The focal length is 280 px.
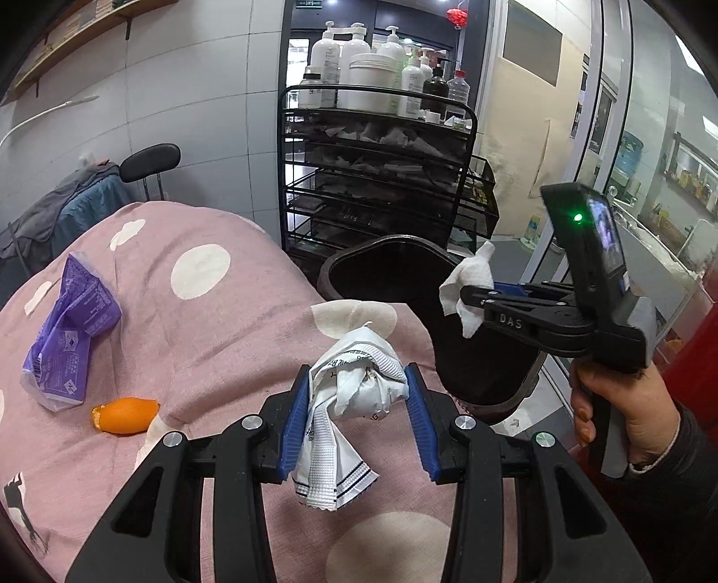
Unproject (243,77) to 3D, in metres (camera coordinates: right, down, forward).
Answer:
(-0.489, -0.936, 0.792)

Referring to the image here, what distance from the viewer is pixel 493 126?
120.1cm

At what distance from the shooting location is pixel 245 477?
53 mm

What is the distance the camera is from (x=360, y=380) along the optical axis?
0.340ft

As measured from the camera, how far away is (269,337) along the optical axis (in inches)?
6.55

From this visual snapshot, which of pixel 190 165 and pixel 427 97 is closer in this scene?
pixel 427 97

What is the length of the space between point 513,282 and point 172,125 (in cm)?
197.7

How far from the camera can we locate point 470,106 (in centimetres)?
113.5

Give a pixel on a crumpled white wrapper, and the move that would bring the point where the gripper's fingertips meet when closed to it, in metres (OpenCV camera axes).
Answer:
[348,403], offset (-0.004, 0.003, -0.033)

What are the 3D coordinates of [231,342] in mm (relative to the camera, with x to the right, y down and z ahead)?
(-90, 30, 176)

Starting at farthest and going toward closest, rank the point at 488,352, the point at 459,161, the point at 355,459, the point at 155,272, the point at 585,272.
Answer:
the point at 459,161 > the point at 488,352 > the point at 155,272 > the point at 585,272 > the point at 355,459

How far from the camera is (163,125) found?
79.6 centimetres

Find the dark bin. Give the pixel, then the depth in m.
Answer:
[381, 269], 0.454 m

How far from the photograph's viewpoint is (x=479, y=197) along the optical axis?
22.49 inches

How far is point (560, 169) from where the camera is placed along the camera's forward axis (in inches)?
58.97

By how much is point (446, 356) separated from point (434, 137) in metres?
0.466

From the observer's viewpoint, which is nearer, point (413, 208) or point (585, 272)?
point (585, 272)

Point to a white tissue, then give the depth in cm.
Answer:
[474, 271], 23.9 cm

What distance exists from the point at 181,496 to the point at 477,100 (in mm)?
1680

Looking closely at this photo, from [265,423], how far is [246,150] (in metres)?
1.288
